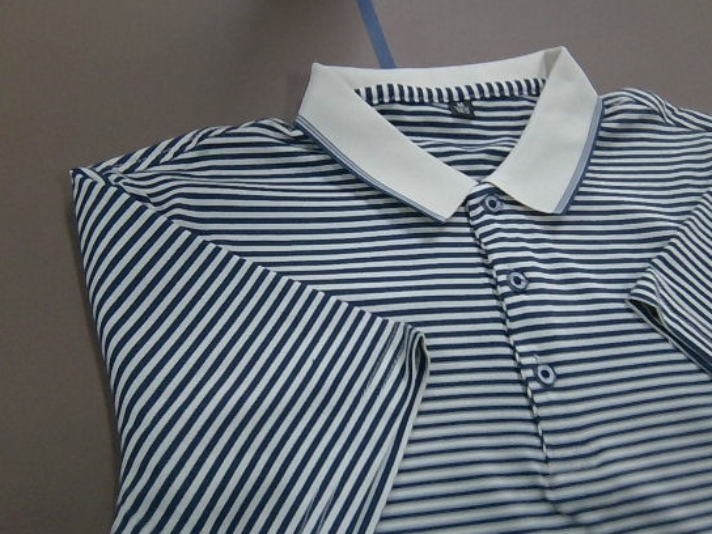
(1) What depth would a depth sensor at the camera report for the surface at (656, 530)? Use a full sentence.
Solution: Measured from the camera, the surface at (656, 530) is 267 mm away.
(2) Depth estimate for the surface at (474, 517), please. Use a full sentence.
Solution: From the viewpoint of this photo, the surface at (474, 517) is 258 mm away.
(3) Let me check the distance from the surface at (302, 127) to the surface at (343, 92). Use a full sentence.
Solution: The surface at (302, 127) and the surface at (343, 92) are 32 mm apart.
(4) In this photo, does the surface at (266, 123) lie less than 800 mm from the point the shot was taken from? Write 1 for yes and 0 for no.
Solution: 1
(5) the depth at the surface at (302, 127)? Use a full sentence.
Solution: Seen from the camera, the surface at (302, 127) lies at a depth of 330 mm.
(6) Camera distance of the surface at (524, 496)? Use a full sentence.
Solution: The range from the camera to the surface at (524, 496) is 266 mm.
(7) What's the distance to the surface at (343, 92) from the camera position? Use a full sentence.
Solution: The camera's distance to the surface at (343, 92) comes out to 339 mm.
